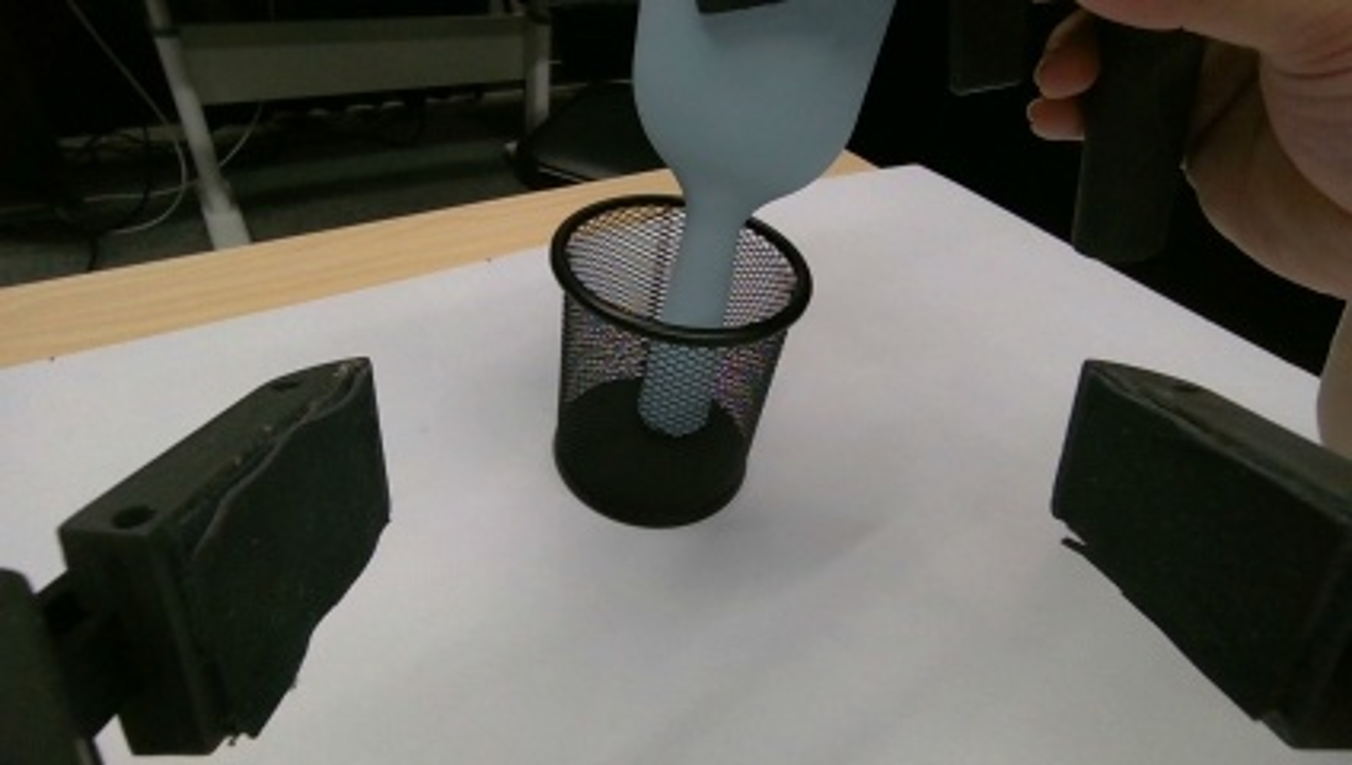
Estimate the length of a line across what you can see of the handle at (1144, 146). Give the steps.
True size ≈ 2.4 cm
Opposite edges: (1088, 136), (1182, 153)
Apparent size = √((1182 − 1088)² + (153 − 136)²) = 96 px
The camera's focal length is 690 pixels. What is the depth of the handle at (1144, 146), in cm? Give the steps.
Distance from the camera = focal length × true size / apparent size = 690 × 2.4 / 96 = 17.2 cm
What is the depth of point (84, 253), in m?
1.34
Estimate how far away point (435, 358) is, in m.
0.33
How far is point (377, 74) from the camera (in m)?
1.49
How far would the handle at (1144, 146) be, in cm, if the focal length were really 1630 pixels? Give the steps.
Distance from the camera = focal length × true size / apparent size = 1630 × 2.4 / 96 = 40.8 cm
